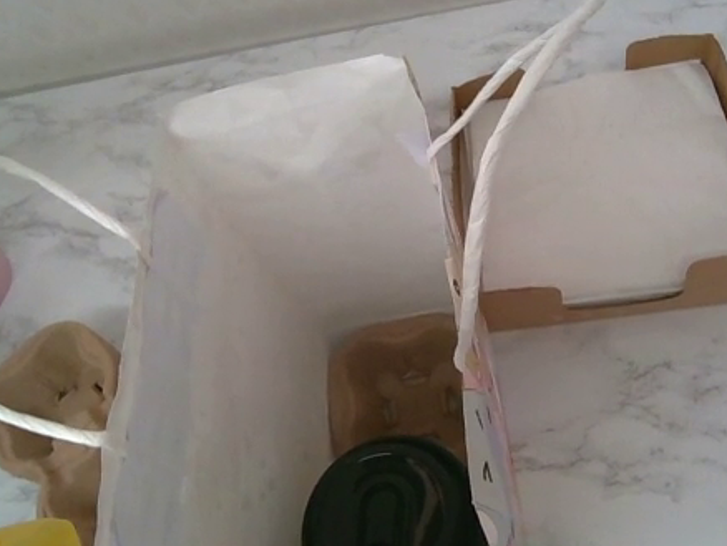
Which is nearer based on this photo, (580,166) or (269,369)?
(269,369)

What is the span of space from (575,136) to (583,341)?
0.539ft

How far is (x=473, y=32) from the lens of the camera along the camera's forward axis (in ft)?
2.161

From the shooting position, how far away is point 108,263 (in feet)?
2.093

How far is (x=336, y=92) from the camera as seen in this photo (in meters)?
0.278

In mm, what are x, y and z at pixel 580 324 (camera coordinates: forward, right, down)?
(464, 157, 37)

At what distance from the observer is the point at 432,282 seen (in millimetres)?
409

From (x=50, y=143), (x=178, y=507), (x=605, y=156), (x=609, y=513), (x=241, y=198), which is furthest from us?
(x=50, y=143)

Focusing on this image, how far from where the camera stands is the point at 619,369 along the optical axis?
438 mm

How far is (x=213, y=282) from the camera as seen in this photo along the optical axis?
0.303m

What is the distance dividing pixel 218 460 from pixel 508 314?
9.81 inches

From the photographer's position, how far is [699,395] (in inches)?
16.24

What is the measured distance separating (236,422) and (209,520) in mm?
52

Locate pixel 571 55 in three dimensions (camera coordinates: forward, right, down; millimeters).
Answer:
(604, 193, -201)

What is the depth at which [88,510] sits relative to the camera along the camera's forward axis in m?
0.438

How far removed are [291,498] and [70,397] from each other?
25.8cm

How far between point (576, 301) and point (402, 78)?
24.0 centimetres

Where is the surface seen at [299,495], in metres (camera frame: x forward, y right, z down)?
(0.354, -0.035, 0.122)

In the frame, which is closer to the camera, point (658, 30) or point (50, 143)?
point (658, 30)

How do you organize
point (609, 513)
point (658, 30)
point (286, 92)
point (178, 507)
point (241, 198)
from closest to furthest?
point (178, 507), point (286, 92), point (241, 198), point (609, 513), point (658, 30)

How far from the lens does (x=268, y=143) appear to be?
299mm

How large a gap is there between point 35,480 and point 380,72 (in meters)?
0.371

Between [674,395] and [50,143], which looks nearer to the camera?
[674,395]
